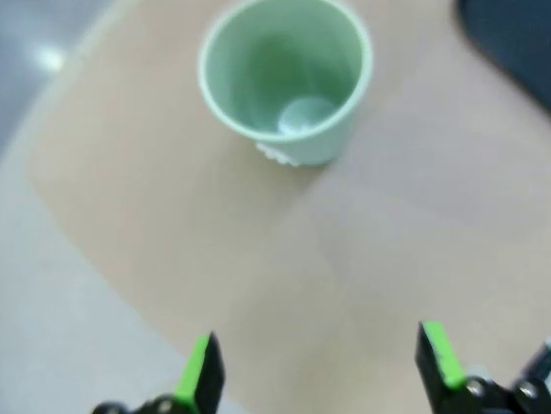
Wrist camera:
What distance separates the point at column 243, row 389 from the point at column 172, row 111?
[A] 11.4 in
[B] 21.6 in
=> [A]
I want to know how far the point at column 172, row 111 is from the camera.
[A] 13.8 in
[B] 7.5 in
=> [A]
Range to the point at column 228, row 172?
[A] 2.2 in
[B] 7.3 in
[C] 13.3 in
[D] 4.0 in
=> [C]
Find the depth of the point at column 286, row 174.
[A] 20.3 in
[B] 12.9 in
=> [B]
